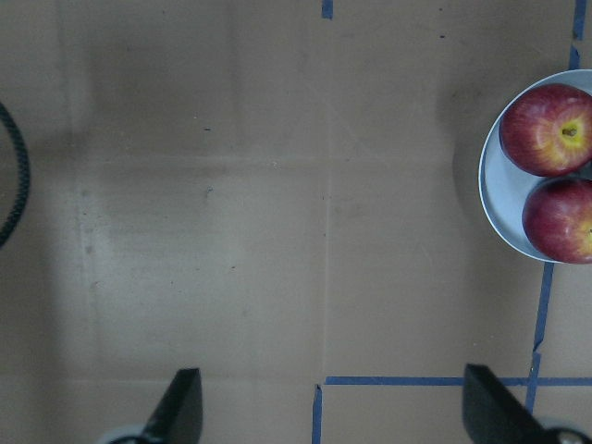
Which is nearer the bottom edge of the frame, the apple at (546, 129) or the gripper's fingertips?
the gripper's fingertips
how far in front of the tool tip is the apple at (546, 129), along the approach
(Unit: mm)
195
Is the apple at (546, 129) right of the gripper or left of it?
right
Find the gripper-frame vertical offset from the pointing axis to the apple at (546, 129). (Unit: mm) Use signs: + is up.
+116
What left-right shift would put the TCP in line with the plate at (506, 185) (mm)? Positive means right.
+188
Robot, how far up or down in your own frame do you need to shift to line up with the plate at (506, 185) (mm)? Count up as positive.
+70
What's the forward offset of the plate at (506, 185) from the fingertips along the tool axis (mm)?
260
